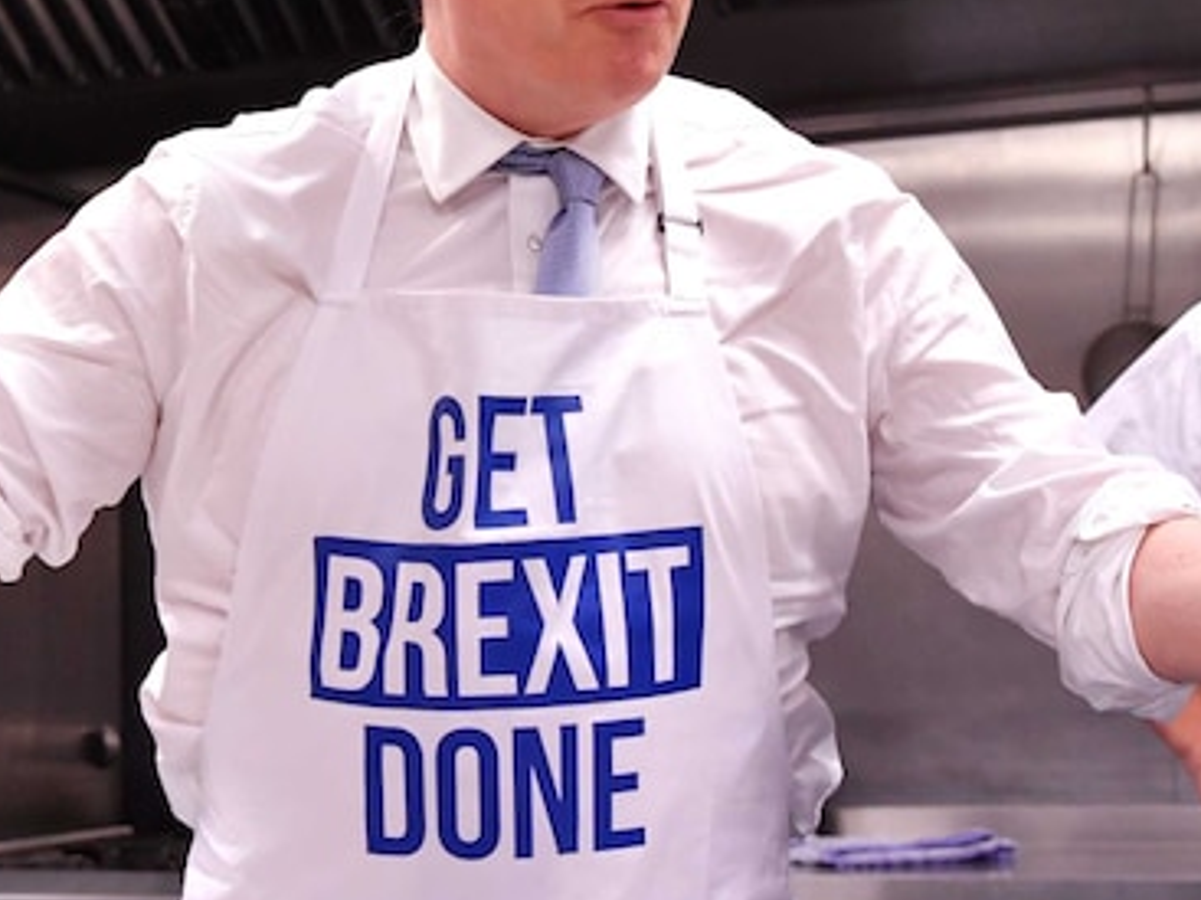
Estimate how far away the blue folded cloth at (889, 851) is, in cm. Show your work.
Edges: (790, 855), (1017, 848)
True size ~ 28.5 cm
Apparent size = sqrt((1017 - 790)**2 + (855 - 848)**2) = 227 px
Focal length ~ 2210 px
Depth = focal length * true size / apparent size = 2210 * 28.5 / 227 = 277.5 cm
